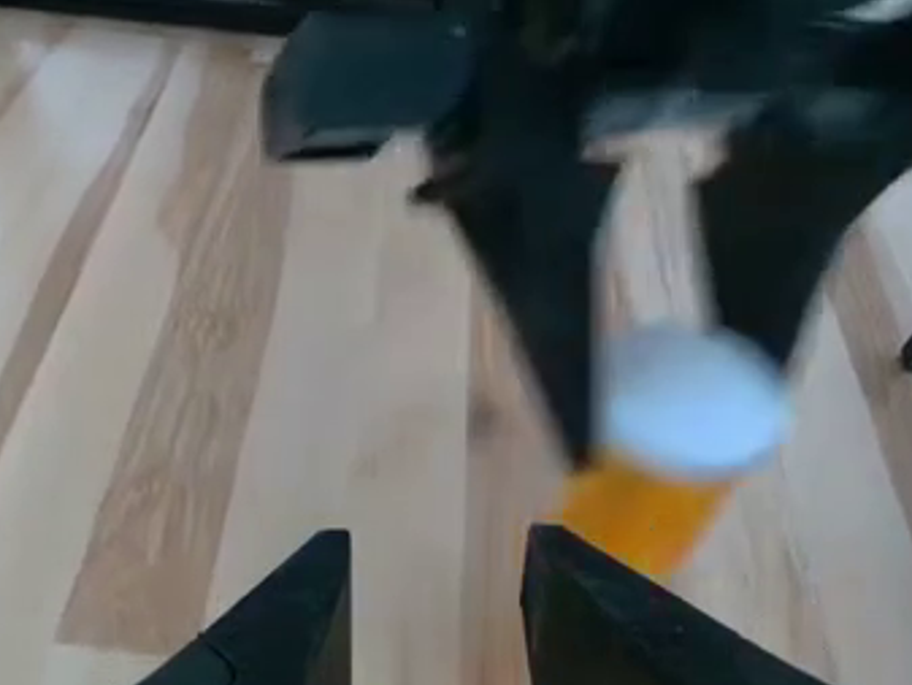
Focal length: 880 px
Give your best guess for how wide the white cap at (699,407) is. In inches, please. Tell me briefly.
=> Edge to edge, the white cap at (699,407) spans 1.8 in.
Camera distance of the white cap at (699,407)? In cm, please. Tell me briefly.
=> Seen from the camera, the white cap at (699,407) lies at a depth of 19.9 cm.
